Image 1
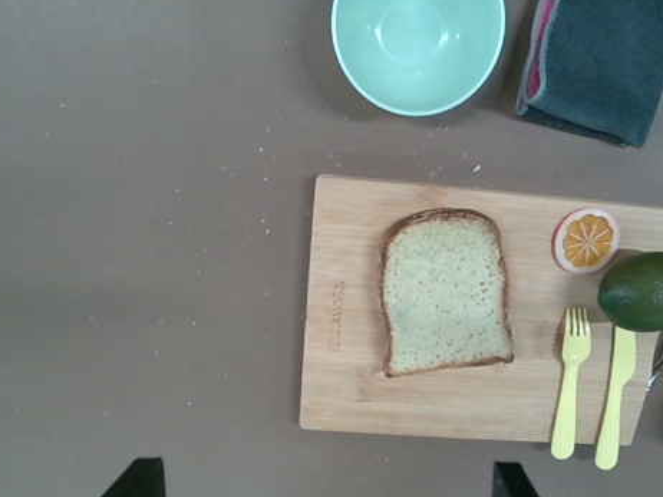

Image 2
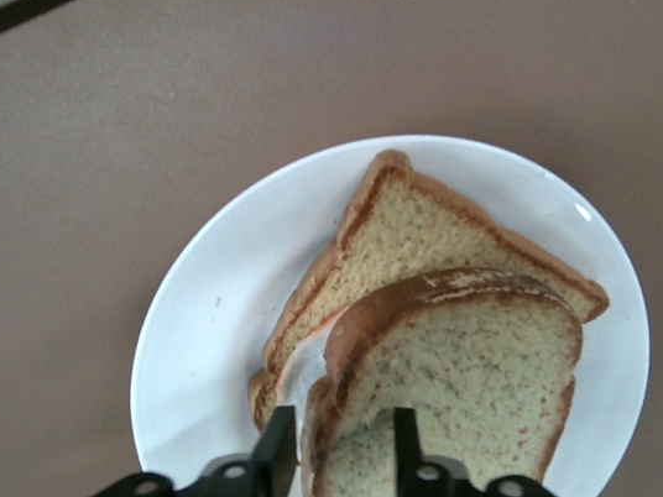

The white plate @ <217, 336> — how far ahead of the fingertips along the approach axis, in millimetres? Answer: Roughly 37 millimetres.
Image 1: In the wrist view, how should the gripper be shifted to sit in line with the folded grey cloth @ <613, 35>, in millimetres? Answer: You'd go 198 millimetres to the right and 209 millimetres up.
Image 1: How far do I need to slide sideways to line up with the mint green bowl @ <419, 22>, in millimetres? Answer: Just about 50 millimetres to the right.
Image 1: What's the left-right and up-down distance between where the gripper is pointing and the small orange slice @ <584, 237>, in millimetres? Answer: Shift it 195 millimetres to the right and 53 millimetres up.
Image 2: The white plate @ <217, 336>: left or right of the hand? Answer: Pretty sure it's left.
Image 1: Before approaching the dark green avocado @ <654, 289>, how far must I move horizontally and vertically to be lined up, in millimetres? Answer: Move 234 millimetres to the right and 15 millimetres up.
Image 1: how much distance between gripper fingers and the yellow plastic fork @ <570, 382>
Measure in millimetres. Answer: 406 millimetres from the fingertips.
